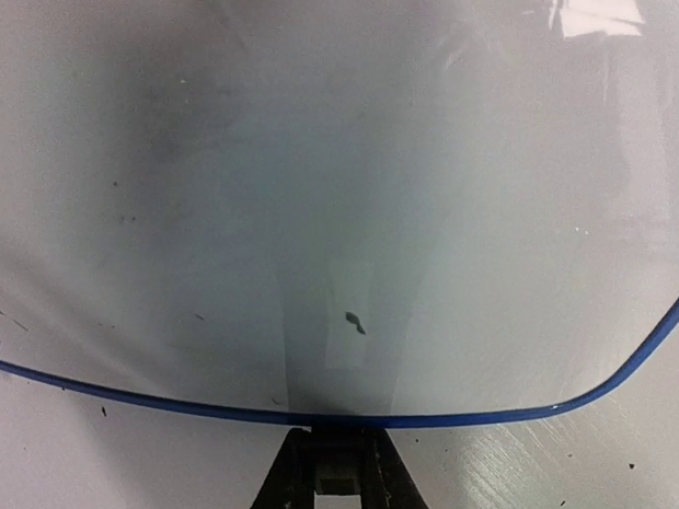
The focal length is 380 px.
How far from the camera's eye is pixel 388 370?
0.101m

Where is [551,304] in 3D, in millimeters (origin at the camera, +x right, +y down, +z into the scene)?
(61, 14, 96)

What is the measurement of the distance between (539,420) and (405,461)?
1.86 inches

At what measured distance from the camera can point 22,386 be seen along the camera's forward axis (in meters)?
0.128

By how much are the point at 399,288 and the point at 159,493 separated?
0.119 m

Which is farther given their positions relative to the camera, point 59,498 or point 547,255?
point 59,498

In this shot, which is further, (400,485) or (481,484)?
(481,484)

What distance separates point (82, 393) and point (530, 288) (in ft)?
0.551

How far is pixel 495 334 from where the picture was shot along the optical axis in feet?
0.321

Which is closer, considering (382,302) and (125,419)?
(382,302)

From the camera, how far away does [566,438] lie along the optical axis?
104mm

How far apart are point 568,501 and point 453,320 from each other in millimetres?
88

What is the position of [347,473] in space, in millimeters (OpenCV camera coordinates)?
(2, 58, 88)

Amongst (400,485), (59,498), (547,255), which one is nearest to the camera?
(400,485)

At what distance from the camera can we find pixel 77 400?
0.124 m

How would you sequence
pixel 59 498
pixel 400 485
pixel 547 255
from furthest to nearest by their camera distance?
pixel 59 498
pixel 547 255
pixel 400 485

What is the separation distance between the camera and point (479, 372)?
102 mm

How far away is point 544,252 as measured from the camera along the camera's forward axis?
9.0 cm

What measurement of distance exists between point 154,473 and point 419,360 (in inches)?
4.24

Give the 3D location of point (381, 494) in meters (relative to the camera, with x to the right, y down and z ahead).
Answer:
(0.008, 0.047, 0.063)

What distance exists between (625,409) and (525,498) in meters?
0.049

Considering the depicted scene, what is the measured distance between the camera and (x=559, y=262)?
0.091 metres

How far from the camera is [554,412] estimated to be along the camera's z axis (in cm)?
10.4
